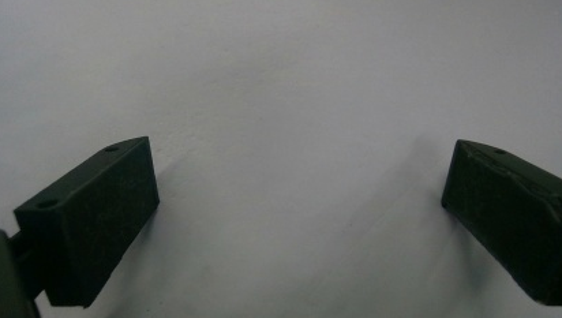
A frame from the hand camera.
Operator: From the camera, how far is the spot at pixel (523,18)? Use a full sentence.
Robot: The spot at pixel (523,18) appears at a camera distance of 13.5 centimetres.
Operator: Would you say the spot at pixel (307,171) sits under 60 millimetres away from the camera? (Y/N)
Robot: N.
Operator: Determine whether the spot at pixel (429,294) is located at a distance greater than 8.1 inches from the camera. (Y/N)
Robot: N.
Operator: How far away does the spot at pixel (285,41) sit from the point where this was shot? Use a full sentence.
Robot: In this image, the depth of the spot at pixel (285,41) is roughly 12.6 centimetres.
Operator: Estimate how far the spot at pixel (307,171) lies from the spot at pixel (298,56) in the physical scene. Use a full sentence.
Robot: The direct distance between the spot at pixel (298,56) and the spot at pixel (307,171) works out to 5.1 centimetres.
